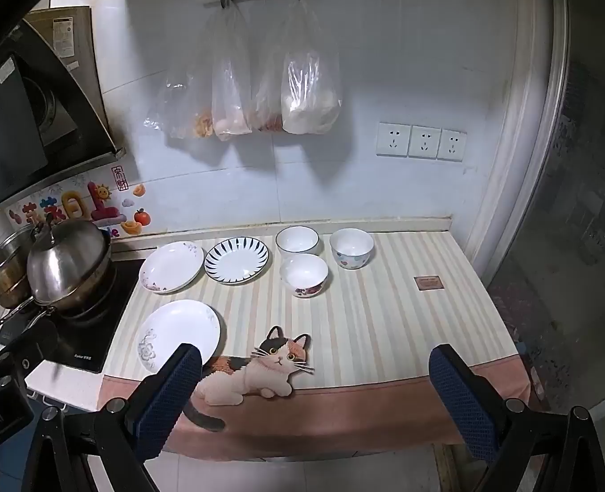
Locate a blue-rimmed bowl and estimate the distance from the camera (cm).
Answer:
(297, 241), 74.1 cm

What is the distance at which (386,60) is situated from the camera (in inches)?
20.26

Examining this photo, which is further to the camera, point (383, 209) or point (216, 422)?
point (383, 209)

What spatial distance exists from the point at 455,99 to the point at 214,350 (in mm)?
830

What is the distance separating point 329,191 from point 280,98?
305 mm

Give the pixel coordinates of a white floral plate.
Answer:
(171, 266)

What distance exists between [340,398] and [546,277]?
61.8 cm

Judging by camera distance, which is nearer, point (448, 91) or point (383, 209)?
point (448, 91)

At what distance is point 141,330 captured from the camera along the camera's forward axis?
559 millimetres

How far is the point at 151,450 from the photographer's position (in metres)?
0.059

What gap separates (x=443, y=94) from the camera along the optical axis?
0.556m

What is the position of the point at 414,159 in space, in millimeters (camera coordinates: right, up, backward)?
(303, 243, -684)

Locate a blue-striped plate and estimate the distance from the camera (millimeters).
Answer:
[237, 260], 755 millimeters

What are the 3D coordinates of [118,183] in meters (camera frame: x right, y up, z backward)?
(-0.563, 0.201, -0.688)

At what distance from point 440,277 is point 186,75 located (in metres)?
0.787

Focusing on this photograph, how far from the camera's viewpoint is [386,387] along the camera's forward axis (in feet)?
1.489

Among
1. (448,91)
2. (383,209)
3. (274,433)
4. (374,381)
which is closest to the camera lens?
(274,433)

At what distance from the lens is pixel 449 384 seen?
3.31 inches

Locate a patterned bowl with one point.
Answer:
(351, 248)

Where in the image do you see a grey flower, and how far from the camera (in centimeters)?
[179,333], 56.4 centimeters

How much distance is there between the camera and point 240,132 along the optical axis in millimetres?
523

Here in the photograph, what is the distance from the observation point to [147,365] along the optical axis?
48.3 cm

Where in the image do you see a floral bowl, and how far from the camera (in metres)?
[304,275], 0.667 metres
